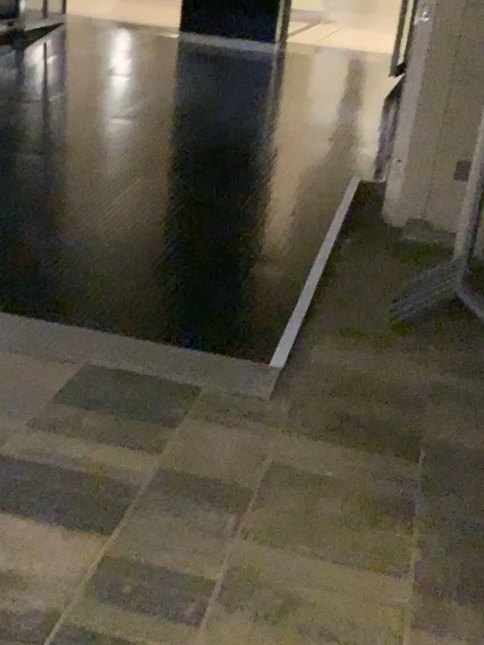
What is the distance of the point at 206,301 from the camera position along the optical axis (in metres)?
4.14

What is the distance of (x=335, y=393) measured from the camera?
11.5ft

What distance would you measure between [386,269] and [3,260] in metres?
1.81

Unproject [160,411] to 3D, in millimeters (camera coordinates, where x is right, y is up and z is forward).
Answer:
(-267, -293, 3208)

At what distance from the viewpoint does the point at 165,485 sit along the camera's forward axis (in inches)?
110

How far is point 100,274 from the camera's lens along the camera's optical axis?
13.9 feet

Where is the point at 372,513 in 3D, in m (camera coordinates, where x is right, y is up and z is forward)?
(0.37, -0.54, 2.79)

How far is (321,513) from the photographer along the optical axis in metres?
2.76

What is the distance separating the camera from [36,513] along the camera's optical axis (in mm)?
2581

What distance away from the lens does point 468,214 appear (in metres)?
4.29

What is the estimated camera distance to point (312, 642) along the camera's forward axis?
2252 millimetres

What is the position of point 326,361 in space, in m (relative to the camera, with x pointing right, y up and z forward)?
(0.32, -0.15, 3.73)

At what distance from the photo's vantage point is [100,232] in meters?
4.63
